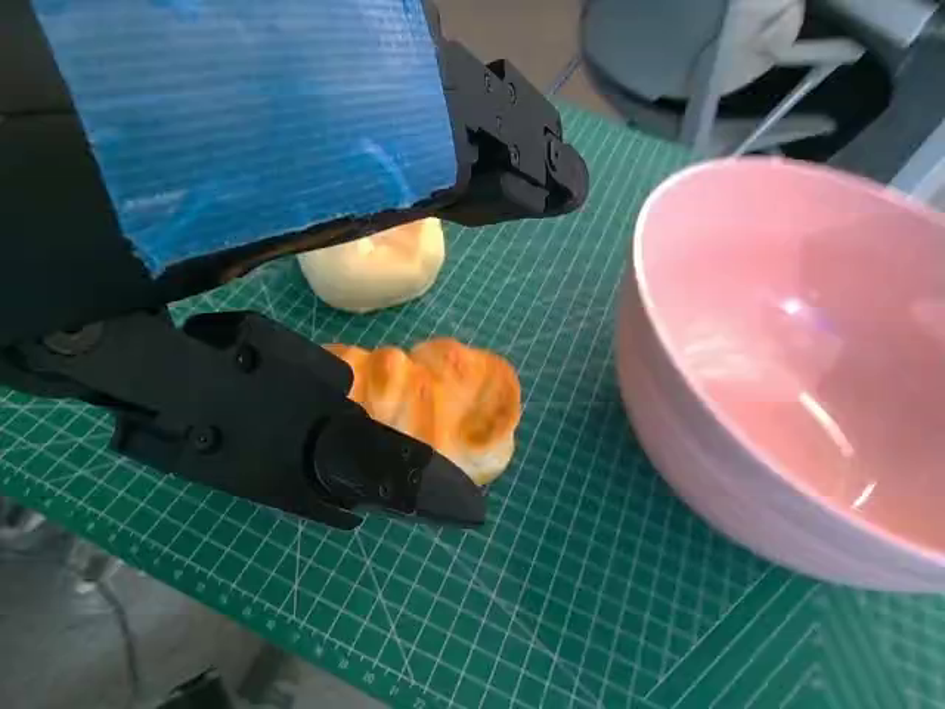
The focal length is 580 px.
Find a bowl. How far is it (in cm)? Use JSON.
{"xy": [783, 309], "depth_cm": 28.5}
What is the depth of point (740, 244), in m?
0.274
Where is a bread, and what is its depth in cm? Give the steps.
Pixel: (386, 269)
Edges: (313, 289), (444, 252)
Size in the image = √((444 − 313)² + (289 − 252)²) = 136 px
Actual size ≈ 6.6 cm
Distance from the camera = focal length × actual size / size in the image = 580 × 6.6 / 136 = 28.1 cm
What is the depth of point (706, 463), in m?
0.188
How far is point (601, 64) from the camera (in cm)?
102.9
